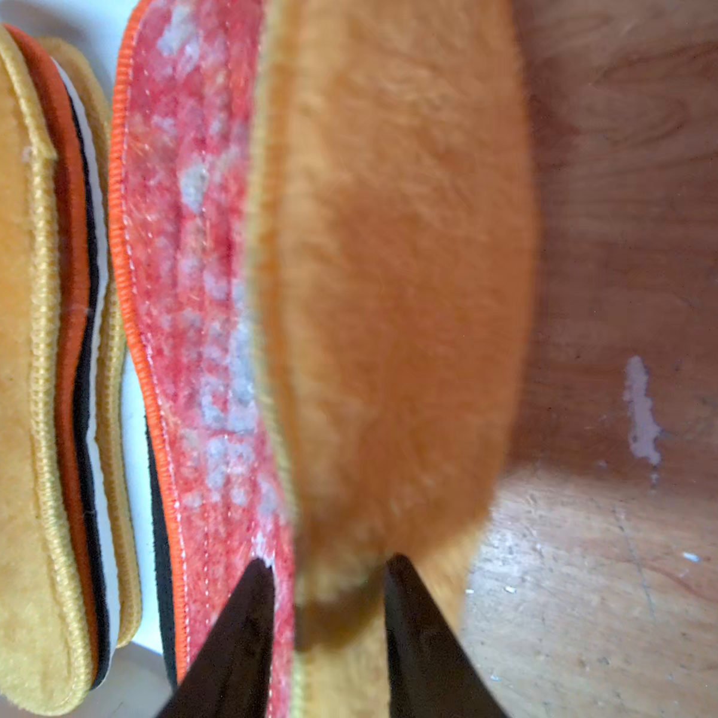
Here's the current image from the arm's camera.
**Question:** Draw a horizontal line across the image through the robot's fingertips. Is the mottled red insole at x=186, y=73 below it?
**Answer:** Nope.

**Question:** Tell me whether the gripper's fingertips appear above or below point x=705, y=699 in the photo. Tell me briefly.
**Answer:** In the photo, the gripper's fingertips are above point x=705, y=699.

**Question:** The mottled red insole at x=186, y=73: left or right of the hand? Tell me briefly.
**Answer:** Left, as far as I can tell.

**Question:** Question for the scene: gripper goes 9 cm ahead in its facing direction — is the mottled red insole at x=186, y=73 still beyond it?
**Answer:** nope

